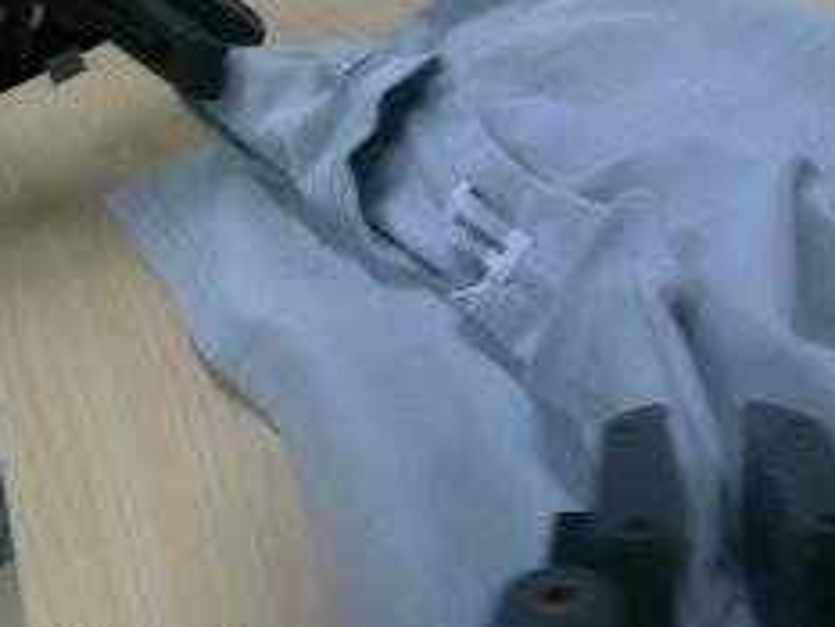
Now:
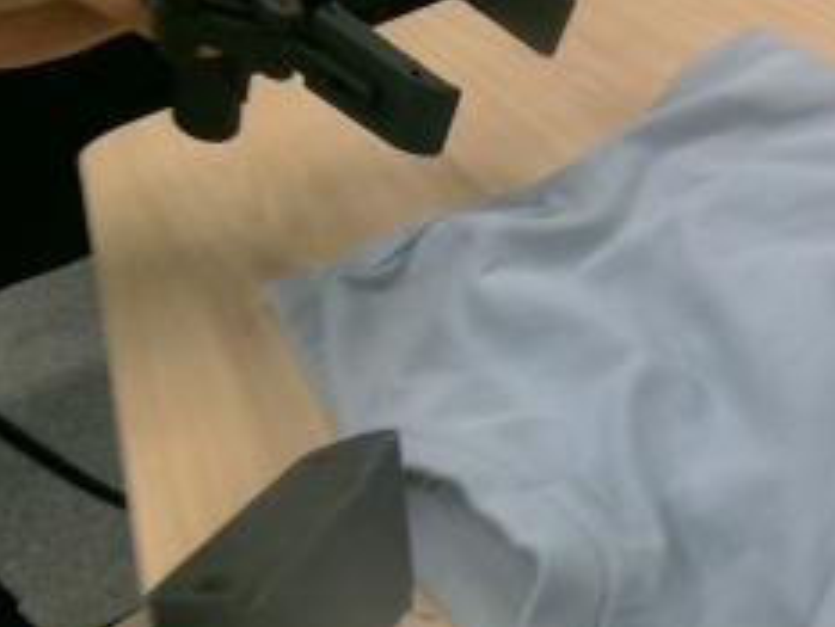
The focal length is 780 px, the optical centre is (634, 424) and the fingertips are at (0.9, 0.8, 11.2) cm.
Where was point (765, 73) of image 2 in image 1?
out of view
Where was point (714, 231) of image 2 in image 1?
[483, 81]
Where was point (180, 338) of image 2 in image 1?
[40, 262]
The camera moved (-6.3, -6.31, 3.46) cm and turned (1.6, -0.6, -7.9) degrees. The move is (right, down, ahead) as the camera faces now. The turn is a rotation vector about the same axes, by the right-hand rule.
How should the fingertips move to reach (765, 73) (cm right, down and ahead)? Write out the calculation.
Same point in image 1: out of view, so can't triangulate
Depth ≈ 31.0 cm
Right of the camera = (x − centre x) × depth ÷ focal length = (765 − 634) × 31.0 ÷ 780 = 5.2 cm
Down from the camera = (y − centre y) × depth ÷ focal length = (73 − 424) × 31.0 ÷ 780 = -13.9 cm
From the fingertips = (right, down, depth) − fingertips = (5.2, -13.9, 31.0) − (0.9, 0.8, 11.2) = (4.3, -14.7, 19.8) cm
Would closing now pinch that exact spot? no
